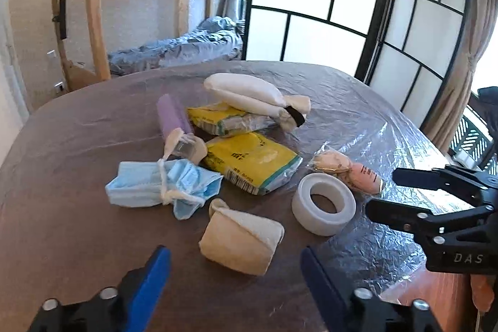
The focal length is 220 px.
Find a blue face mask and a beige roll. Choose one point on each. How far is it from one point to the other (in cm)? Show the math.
Blue face mask: pixel (179, 183), depth ~ 13.1 cm
Beige roll: pixel (241, 241), depth ~ 11.3 cm
Difference in the image plane ~ 4.8 cm
Depth difference = 13.1 - 11.3 = 1.8 cm
Straight-line distance = sqrt(difference in the image plane**2 + depth difference**2) = sqrt(4.8**2 + 1.8**2) = 5.1 cm
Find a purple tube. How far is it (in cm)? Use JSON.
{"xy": [171, 113], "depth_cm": 18.8}
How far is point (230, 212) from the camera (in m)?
0.120
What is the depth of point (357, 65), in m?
0.920
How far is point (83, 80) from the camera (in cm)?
114.0
